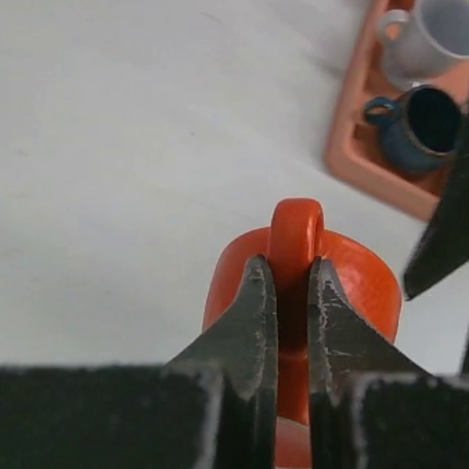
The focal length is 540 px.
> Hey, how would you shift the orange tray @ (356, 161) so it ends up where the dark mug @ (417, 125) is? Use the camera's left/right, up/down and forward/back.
63 mm right, then 38 mm up, then 8 mm forward
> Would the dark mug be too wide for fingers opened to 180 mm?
no
